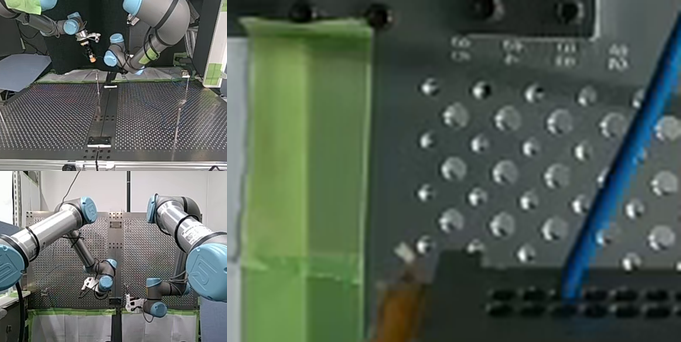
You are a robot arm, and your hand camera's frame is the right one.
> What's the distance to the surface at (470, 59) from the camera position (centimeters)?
roughly 38.4 centimeters
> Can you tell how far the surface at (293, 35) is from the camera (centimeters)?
roughly 40.4 centimeters
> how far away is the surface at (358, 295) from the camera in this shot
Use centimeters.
roughly 40.6 centimeters
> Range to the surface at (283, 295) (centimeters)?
roughly 41.5 centimeters
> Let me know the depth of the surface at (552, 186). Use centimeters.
roughly 38.0 centimeters
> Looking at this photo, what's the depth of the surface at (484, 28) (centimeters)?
roughly 37.6 centimeters
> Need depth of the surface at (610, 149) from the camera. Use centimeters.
roughly 37.2 centimeters
